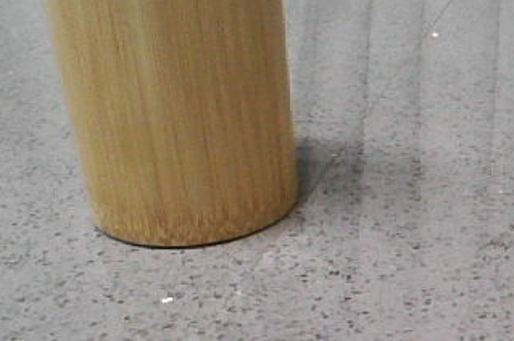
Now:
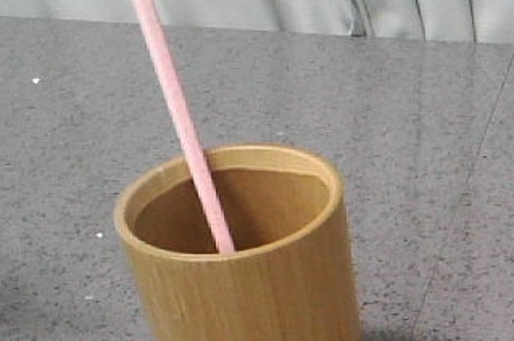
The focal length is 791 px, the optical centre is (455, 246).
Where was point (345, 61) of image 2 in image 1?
out of view
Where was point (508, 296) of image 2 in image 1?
[453, 121]
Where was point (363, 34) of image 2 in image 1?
out of view
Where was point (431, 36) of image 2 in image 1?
out of view
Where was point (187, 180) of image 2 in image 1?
out of view
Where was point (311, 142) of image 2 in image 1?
hidden
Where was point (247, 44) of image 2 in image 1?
out of view
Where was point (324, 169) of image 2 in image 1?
out of view
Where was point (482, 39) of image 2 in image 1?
out of view
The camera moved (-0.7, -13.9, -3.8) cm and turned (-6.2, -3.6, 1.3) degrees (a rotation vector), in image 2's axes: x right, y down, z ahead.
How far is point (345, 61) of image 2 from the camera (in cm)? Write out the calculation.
Same point in image 1: out of view, so can't triangulate
Estimated depth ≈ 71.9 cm
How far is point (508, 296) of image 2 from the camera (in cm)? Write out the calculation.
Same point in image 1: (453, 121)
Lens distortion: small
Corrected for the turn = (453, 121) rotated by (6.2, 3.6, -1.3) degrees = (499, 31)
Parallax in y = 31 - 296 = -265 px
Pixels from centre = 31 - 246 = -215 px
Depth = (focal length * move down - pixels from centre * move ahead) / parallax = (791 * (-13.9) - (-215) * (-3.8)) / (-265) = (-10994.9 - 817) / (-265) = -11811.9 / (-265) = 44.6 cm
